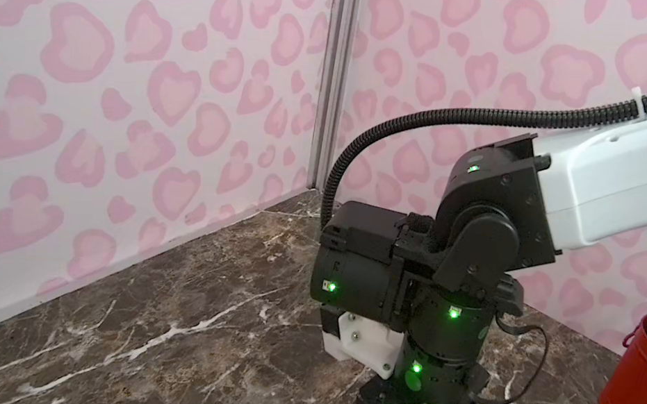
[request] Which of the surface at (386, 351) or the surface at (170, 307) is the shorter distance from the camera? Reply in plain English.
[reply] The nearer one is the surface at (386, 351).
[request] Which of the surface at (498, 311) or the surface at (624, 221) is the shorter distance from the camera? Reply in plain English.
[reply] The nearer one is the surface at (624, 221).
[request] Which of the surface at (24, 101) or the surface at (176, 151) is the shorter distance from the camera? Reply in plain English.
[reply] The nearer one is the surface at (24, 101).
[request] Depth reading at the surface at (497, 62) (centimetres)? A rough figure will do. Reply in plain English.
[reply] Approximately 67 centimeters.
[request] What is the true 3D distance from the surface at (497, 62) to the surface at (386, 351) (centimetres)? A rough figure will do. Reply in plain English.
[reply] Around 49 centimeters, point to point.
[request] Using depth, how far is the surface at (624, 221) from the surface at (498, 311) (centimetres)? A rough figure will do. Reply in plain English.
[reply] Somewhere around 10 centimeters.
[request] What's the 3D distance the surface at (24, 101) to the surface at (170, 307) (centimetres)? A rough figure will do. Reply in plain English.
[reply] Roughly 24 centimeters.
